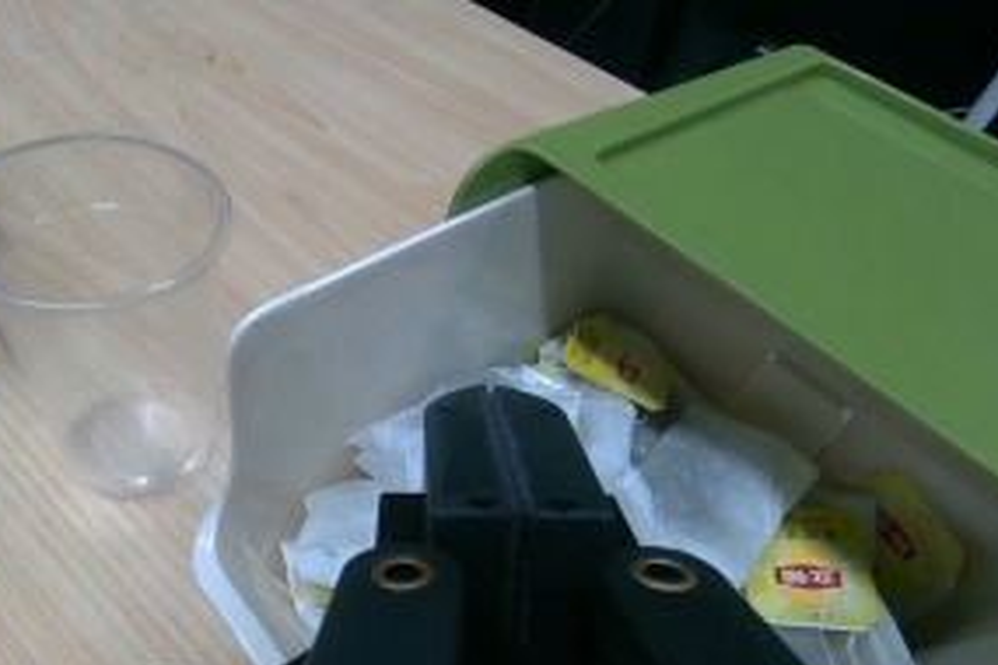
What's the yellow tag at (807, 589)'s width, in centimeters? Approximately 2.5cm
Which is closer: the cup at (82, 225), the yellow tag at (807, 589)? The yellow tag
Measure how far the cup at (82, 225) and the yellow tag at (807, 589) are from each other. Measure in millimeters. Approximately 218mm
